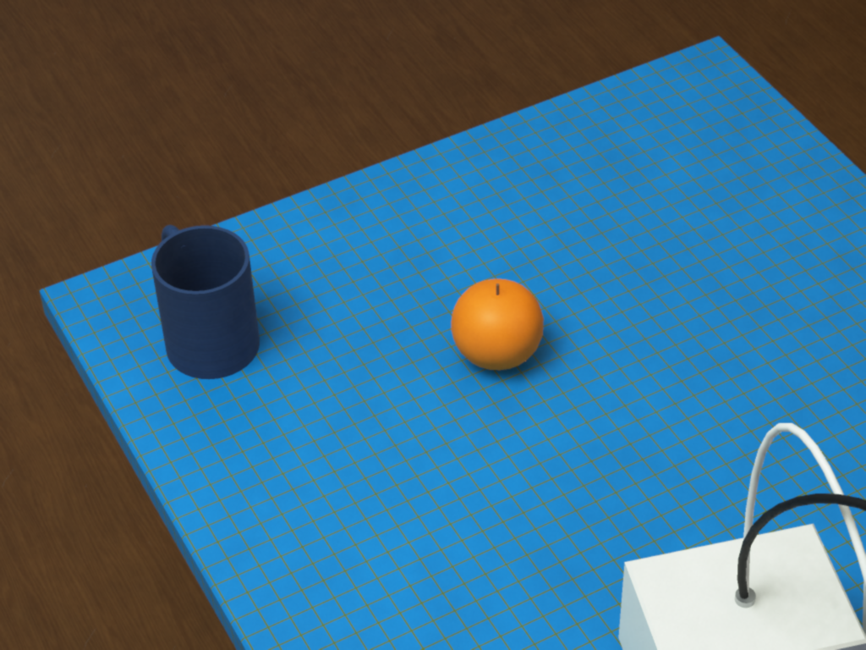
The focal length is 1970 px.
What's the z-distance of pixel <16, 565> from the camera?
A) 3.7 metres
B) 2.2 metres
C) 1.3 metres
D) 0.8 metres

B

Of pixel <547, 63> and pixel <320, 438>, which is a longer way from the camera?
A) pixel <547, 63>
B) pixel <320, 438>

A

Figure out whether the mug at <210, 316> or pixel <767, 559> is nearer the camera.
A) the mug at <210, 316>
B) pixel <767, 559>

B

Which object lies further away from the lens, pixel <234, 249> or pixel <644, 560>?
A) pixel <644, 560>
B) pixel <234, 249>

B

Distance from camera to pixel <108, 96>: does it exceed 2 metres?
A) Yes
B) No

A

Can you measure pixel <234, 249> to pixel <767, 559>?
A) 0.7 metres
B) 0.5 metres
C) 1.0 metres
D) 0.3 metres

B

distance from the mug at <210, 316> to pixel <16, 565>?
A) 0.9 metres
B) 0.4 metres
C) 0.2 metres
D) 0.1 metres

A

